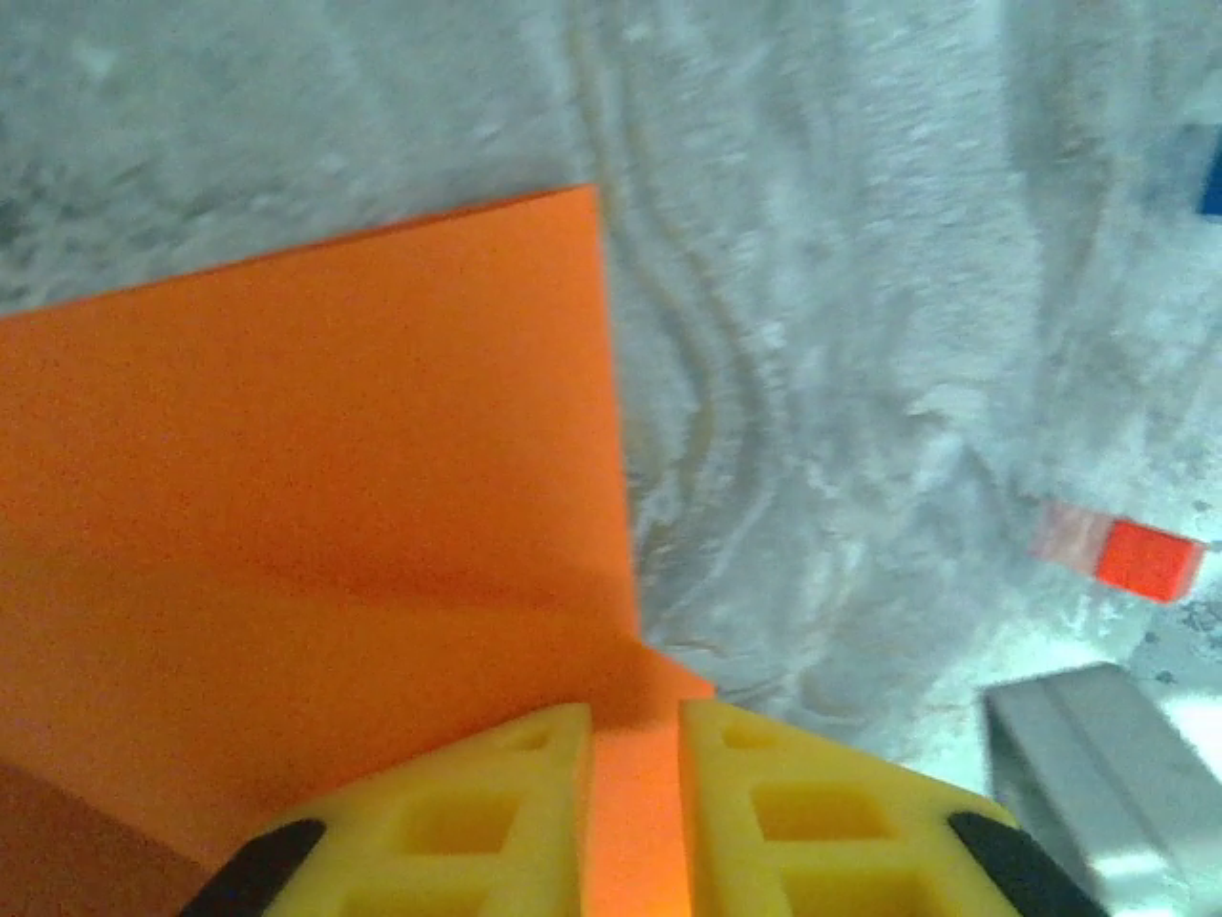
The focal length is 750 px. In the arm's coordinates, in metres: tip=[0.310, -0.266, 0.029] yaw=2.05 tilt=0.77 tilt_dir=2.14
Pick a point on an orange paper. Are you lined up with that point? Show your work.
Orange paper: at (325, 478)
Spot straight below the gripper: (558, 687)
Gap right in the picture ≈ -0.026 m
Gap up in the picture ≈ 0.039 m
Picture right, in the arm's axes = (cos(yaw), sin(yaw)) = (cos(2.05), sin(2.05)) = (-0.461, 0.887)
Picture up, in the arm's axes = (-sin(yaw), cos(yaw)) = (-0.887, -0.461)
Move = gap right * picture right + gap up * picture up = -0.026 * (-0.461, 0.887) + 0.039 * (-0.887, -0.461) = (-0.023, -0.041) m
New position = tip + move = (0.310, -0.266) + (-0.023, -0.041) = (0.287, -0.307) m
Length of the move = sqrt((-0.023)^2 + (-0.041)^2) = 0.047 m
Lined up (within 0.02 m)? 0.047 >= 0.02, so no
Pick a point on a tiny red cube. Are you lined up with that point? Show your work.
Tiny red cube: at (1146, 560)
Spot straight below the gripper: (558, 687)
Gap right in the picture ≈ 0.319 m
Gap up in the picture ≈ -0.100 m (measured parallel to the ground, though from here the point appears above the landing spot)
Picture right, in the arm's axes = (cos(yaw), sin(yaw)) = (cos(2.05), sin(2.05)) = (-0.461, 0.887)
Picture up, in the arm's axes = (-sin(yaw), cos(yaw)) = (-0.887, -0.461)
Move = gap right * picture right + gap up * picture up = 0.319 * (-0.461, 0.887) + (-0.100) * (-0.887, -0.461) = (-0.058, 0.329) m
New position = tip + move = (0.310, -0.266) + (-0.058, 0.329) = (0.252, 0.063) m
Length of the move = sqrt((-0.058)^2 + 0.329^2) = 0.334 m
Lined up (within 0.02 m)? 0.334 >= 0.02, so no
